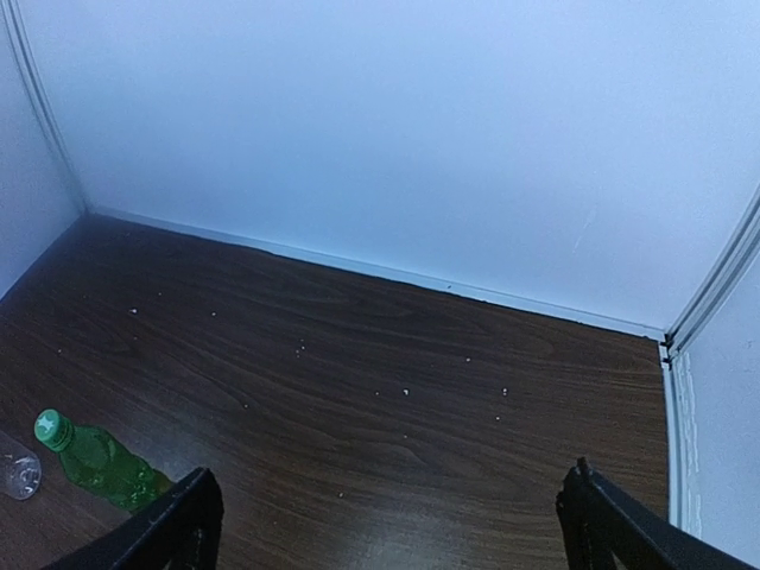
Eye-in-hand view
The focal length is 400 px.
Does dragging the green bottle at (x=99, y=463) leftward take it away from the middle of the image? Answer in JSON.

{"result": "yes"}

If the gripper pulled the green bottle at (x=99, y=463) sideways toward itself, which way would the green bottle at (x=99, y=463) slide, left or right, from the camera's view? Answer in JSON.

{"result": "right"}

